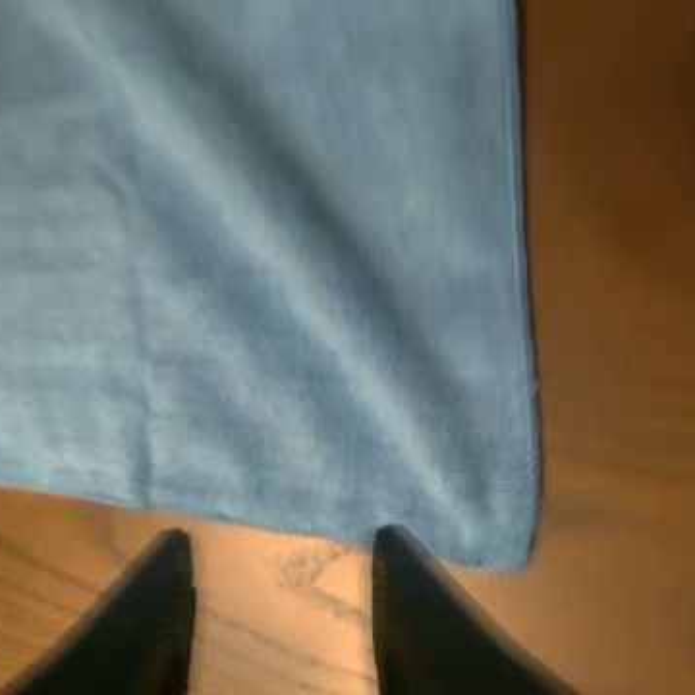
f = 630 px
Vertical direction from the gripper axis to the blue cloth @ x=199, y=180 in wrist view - up
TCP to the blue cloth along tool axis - 0.166 metres
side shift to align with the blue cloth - 0.029 metres left
